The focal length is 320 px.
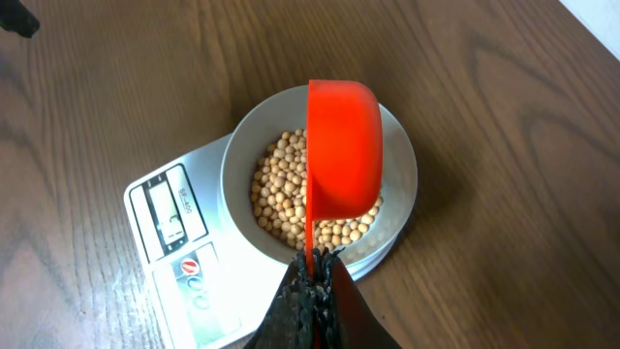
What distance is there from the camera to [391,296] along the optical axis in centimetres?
24.5

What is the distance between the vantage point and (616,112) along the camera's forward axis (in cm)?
27.8

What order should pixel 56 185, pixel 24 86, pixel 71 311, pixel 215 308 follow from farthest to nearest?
pixel 24 86 > pixel 56 185 > pixel 71 311 > pixel 215 308

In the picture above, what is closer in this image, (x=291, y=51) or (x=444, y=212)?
(x=444, y=212)

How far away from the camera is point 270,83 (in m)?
0.309

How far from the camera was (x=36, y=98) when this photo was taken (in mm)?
323

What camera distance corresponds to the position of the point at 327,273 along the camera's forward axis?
8.2cm

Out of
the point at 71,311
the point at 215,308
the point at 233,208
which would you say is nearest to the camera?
the point at 233,208

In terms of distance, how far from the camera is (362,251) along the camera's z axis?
0.190 metres

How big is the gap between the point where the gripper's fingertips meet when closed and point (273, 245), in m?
0.113

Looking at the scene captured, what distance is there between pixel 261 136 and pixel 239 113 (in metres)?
0.091

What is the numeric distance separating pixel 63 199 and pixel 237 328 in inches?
8.06

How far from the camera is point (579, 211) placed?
0.836 feet

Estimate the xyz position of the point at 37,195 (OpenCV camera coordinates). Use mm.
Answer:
(-252, 21, 290)

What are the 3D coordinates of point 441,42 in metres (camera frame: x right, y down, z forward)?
(0.134, -0.130, 0.311)

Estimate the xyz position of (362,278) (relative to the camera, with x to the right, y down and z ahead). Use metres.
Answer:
(0.045, 0.084, 0.250)

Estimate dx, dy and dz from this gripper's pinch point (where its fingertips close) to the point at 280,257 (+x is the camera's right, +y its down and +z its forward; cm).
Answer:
(-1.6, 1.6, 9.3)

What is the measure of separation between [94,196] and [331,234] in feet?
0.735

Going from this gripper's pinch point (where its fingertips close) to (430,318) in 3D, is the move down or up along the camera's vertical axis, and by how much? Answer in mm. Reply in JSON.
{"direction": "down", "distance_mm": 76}

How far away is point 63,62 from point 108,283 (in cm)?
24.3

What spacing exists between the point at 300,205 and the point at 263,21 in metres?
0.220

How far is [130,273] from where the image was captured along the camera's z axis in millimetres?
263

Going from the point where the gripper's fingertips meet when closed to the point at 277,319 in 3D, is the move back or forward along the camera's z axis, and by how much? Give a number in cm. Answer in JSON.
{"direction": "back", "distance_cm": 2.8}

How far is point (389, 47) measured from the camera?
313 mm

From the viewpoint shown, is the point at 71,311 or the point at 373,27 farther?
the point at 373,27

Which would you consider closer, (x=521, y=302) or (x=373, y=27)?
(x=521, y=302)

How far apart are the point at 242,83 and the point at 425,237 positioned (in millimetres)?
221
